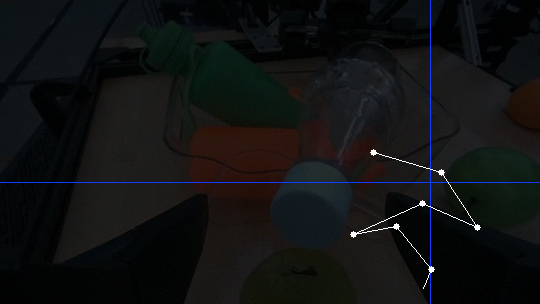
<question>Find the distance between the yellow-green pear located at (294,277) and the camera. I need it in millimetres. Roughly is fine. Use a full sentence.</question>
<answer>The distance between the lens and the yellow-green pear located at (294,277) is 150 mm.</answer>
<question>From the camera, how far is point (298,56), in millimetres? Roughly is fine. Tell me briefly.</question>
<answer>Along the camera's viewing axis, point (298,56) is 548 mm out.</answer>
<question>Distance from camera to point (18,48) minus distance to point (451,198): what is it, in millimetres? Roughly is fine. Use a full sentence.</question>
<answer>From the viewpoint, point (18,48) is farther than point (451,198) by approximately 1947 mm.</answer>
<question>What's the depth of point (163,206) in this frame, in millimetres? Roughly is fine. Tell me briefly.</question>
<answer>The depth at point (163,206) is 289 mm.</answer>
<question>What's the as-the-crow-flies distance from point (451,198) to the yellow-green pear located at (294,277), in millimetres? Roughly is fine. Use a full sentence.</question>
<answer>The real-world distance between point (451,198) and the yellow-green pear located at (294,277) is approximately 222 mm.</answer>
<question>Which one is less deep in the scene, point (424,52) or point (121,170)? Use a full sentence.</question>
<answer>Measured from the camera, the closer of point (424,52) and point (121,170) is point (121,170).</answer>
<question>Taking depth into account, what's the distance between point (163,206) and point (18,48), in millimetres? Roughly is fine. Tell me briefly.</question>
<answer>The distance from point (163,206) to point (18,48) is 2917 mm.</answer>
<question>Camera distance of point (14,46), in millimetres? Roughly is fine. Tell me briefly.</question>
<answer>From the lens, point (14,46) is about 2250 mm away.</answer>
